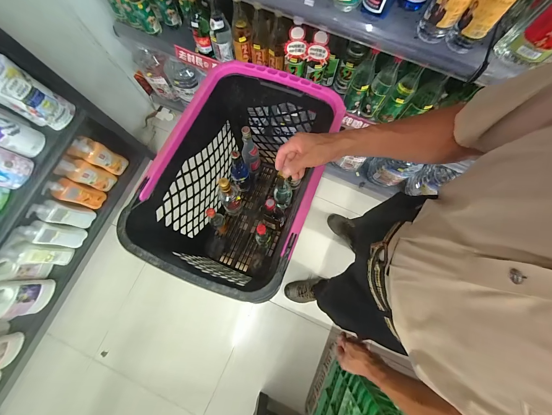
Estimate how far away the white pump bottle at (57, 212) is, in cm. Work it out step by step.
Edge pixels: (30, 206), (93, 220)
True size ≈ 27.4 cm
Size in pixels = √((93 − 30)² + (220 − 206)²) = 65 px
Focal length ≈ 240 px
Distance = focal length × true size / size in pixels = 240 × 27.4 / 65 = 101.2 cm
